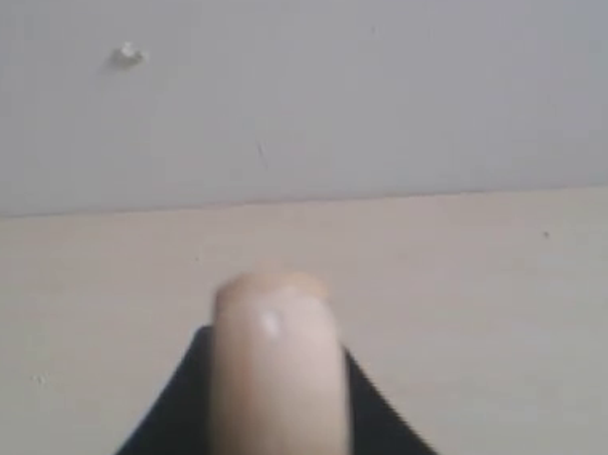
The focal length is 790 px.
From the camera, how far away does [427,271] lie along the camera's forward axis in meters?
0.503

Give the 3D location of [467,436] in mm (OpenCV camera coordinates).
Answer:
(75, 96, 382)

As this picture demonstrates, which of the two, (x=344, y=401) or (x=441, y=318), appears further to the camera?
(x=441, y=318)

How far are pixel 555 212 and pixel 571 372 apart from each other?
159mm

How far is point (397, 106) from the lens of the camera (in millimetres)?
546

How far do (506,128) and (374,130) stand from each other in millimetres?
88

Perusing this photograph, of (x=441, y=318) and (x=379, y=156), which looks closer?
(x=441, y=318)

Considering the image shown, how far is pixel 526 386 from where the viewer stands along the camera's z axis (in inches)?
15.94

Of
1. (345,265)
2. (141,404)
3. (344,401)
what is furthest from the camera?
(345,265)

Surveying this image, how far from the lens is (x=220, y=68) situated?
1.796 feet

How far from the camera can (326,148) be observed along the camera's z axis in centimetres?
57.3

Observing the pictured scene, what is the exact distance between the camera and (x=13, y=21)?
0.549 meters

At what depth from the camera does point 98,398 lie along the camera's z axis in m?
0.441

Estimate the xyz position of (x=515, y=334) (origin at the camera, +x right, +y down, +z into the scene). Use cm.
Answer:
(11.3, 5.6, 44.1)

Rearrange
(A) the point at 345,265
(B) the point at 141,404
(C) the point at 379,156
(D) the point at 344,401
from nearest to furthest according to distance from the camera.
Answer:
(D) the point at 344,401 → (B) the point at 141,404 → (A) the point at 345,265 → (C) the point at 379,156

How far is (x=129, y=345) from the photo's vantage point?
1.574 ft

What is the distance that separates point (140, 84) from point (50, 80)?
0.231ft

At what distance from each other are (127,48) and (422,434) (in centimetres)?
33.1

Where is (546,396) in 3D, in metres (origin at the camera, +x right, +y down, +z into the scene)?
(0.115, 0.080, 0.398)

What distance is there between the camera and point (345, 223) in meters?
0.569

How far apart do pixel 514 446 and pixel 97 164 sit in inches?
14.82

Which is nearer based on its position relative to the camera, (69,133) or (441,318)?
(441,318)

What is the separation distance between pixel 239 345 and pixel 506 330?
356mm
